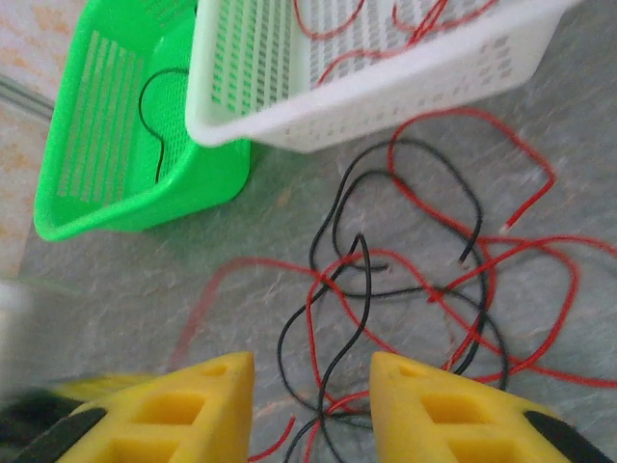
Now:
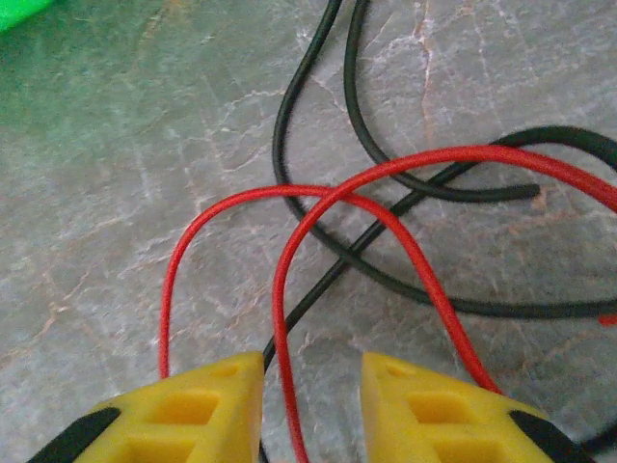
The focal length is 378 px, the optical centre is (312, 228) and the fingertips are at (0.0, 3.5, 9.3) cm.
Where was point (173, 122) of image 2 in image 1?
[273, 244]
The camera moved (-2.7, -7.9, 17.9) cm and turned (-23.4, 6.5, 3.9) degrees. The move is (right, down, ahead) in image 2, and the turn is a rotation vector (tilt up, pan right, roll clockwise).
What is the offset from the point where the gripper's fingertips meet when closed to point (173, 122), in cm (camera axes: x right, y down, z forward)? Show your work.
Match in image 1: (273, 244)
Lens distortion: small
Corrected for the turn = (273, 244) rotated by (23.4, -6.5, -3.9) degrees = (220, 86)
Disparity in x = 220 - 173 = 47 px
Pixels from centre = 220 - 312 = -92 px
Depth = (focal length * move right - pixels from centre * move ahead) / disparity = (378 * (-2.7) - (-92) * 17.9) / 47 = (-1020.6 - (-1646.8)) / 47 = 626.2 / 47 = 13.3 cm
Right of the camera = (x - centre x) * depth / focal length = (173 - 312) * 13.3 / 378 = -4.9 cm
Down from the camera = (y - centre y) * depth / focal length = (122 - 228) * 13.3 / 378 = -3.7 cm
From the fingertips = (right, down, depth) - fingertips = (-4.9, -3.7, 13.3) - (0.0, 3.5, 9.3) = (-4.9, -7.2, 4.0) cm
If I closed now, would that point be between the fingertips? no
